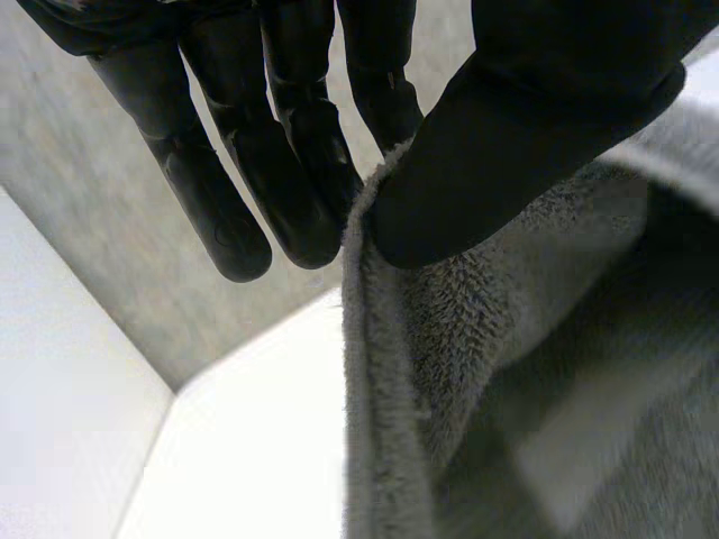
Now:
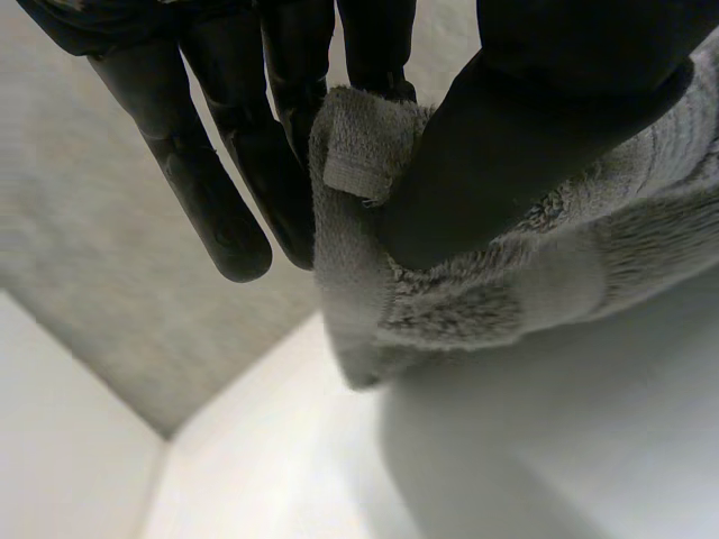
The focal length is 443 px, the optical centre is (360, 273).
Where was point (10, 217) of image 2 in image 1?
[50, 161]
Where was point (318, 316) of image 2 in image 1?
[332, 294]
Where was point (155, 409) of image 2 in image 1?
[166, 361]
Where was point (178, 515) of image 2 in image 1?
[177, 466]
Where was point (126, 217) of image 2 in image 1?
[159, 174]
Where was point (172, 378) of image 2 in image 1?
[185, 335]
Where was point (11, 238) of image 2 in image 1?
[50, 181]
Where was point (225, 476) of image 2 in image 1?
[225, 437]
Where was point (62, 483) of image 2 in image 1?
[76, 420]
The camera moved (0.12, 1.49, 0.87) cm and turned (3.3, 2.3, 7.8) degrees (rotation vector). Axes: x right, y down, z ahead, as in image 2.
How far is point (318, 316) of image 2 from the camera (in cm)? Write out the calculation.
Same point in image 1: (332, 294)
Lens distortion: small
With the camera's turn undone = (332, 294) rotated by (-3.3, -2.3, -7.8) degrees = (319, 325)
Shift in y = 325 - 316 = 9 px, too small to triangulate
Depth by eye ~ 69.4 cm
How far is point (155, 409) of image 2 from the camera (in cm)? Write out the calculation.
Same point in image 1: (166, 361)
Lens distortion: small
With the camera's turn undone = (166, 361) rotated by (-3.3, -2.3, -7.8) degrees = (157, 417)
Shift in y = 417 - 409 = 8 px, too small to triangulate
Depth by eye ~ 67.4 cm
